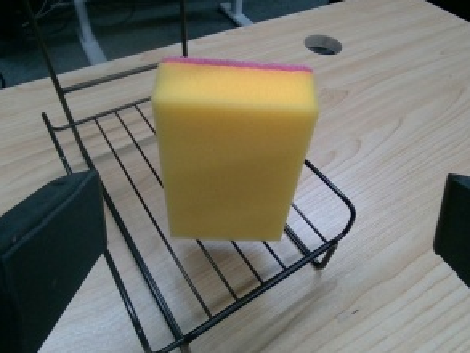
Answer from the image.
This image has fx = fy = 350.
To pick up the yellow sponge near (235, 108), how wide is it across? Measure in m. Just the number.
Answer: 0.067
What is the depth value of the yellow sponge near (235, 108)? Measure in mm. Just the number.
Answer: 145
